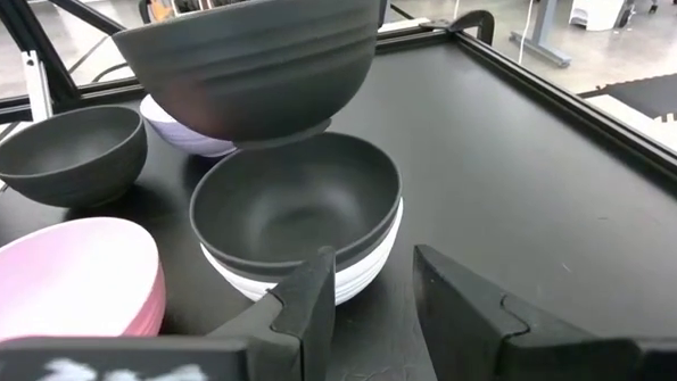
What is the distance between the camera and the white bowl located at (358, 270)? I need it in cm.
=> roughly 22.5 centimetres
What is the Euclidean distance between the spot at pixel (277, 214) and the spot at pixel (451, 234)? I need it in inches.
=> roughly 6.1 inches
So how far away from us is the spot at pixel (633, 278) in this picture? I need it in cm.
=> roughly 27.5 centimetres
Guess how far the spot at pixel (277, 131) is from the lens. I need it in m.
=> roughly 0.191 metres
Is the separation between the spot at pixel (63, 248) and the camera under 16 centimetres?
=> no
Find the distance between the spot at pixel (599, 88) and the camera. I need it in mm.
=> roughly 2252 millimetres
